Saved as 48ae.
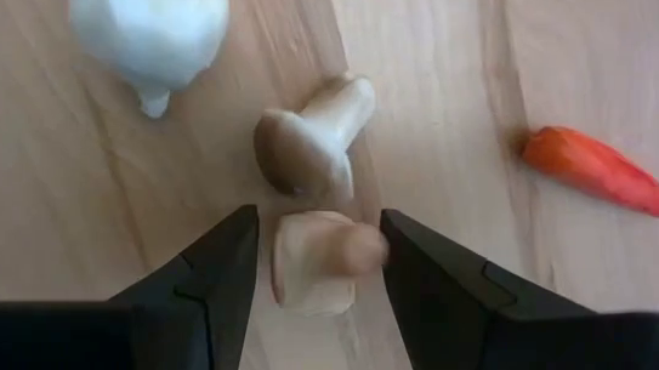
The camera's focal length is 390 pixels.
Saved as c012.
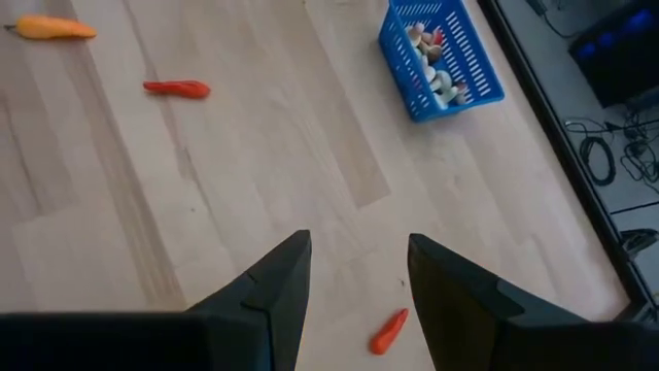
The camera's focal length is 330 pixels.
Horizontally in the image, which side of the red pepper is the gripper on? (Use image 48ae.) Left.
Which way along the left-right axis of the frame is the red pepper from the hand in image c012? Left.
